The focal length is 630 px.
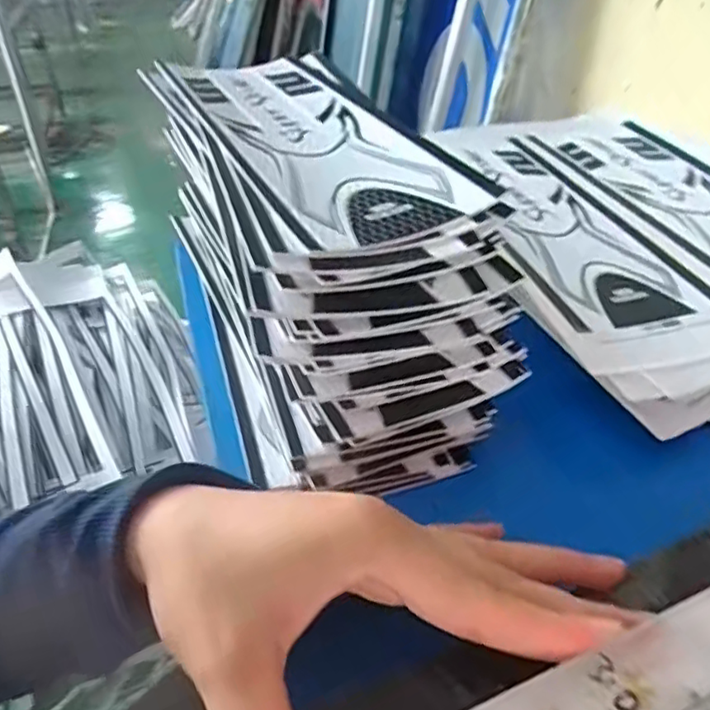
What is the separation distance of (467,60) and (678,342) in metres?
1.533

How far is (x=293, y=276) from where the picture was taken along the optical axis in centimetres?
23.5

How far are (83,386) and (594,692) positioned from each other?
0.654 m

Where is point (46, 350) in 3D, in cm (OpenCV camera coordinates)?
(-34.5, -0.5, 70.8)

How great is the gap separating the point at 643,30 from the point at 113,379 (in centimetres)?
119.6

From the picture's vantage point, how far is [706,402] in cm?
31.9

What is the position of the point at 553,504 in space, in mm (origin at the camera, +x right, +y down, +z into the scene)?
(100, 75, 319)

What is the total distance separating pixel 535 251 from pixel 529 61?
1.323 meters

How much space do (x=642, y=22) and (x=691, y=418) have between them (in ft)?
4.035

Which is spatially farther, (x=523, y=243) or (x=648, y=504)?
(x=523, y=243)

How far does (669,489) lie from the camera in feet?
1.040

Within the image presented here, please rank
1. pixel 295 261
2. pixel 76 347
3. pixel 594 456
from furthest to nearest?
pixel 76 347, pixel 594 456, pixel 295 261

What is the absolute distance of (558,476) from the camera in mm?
319

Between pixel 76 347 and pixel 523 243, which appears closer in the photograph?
pixel 523 243

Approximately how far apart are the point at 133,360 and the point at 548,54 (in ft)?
4.303

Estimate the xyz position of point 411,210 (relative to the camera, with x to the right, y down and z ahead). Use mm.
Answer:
(24, -62, 271)

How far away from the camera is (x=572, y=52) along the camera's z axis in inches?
60.35

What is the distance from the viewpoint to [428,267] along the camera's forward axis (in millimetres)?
255

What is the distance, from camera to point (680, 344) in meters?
0.331

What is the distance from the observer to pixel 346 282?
24.1 centimetres

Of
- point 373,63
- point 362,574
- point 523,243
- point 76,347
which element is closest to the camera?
point 362,574

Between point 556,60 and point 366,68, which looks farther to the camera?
point 366,68

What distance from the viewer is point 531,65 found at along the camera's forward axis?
1.529 meters
